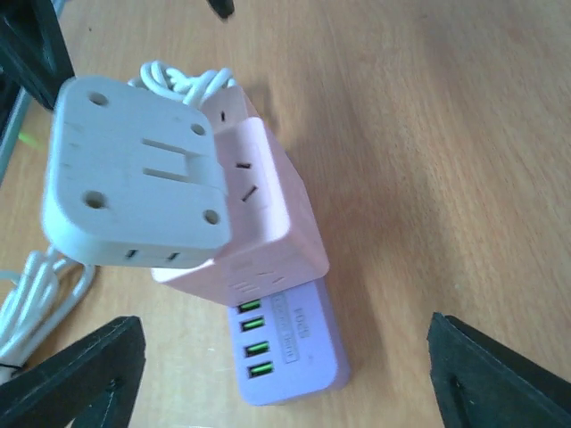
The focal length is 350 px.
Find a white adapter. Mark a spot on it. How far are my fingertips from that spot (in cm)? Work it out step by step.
Where the fingertips would meet: pixel (285, 335), depth ~ 9.5 cm
White adapter: pixel (136, 191), depth ~ 10.5 cm
Forward = object depth - fingertip depth = 10.5 - 9.5 = 1.0 cm
Right of the fingertips ~ -4.5 cm
Down from the fingertips ~ -4.0 cm
Total distance = sqrt(forward**2 + right**2 + down**2) = sqrt(1.0**2 + (-4.5)**2 + (-4.0)**2) = 6.1 cm
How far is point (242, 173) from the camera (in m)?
0.140
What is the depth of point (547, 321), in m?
0.161
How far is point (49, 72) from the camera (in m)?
0.132
